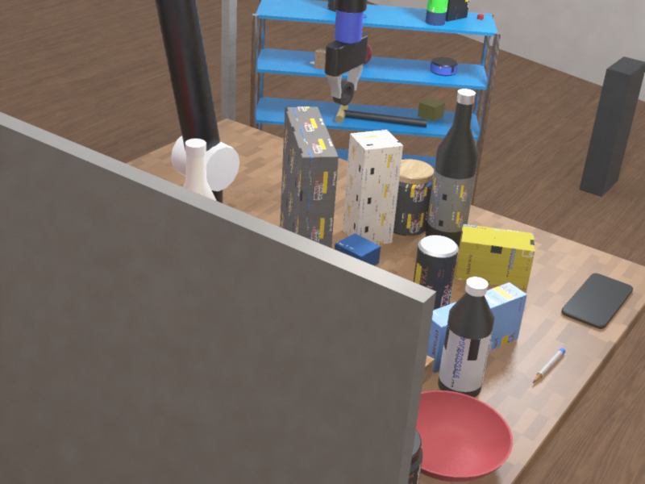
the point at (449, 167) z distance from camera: 1.65 meters
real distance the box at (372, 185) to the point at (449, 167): 0.14 meters
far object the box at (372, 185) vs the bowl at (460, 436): The box
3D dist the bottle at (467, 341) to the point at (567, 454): 1.30 meters
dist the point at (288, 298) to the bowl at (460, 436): 0.59 meters
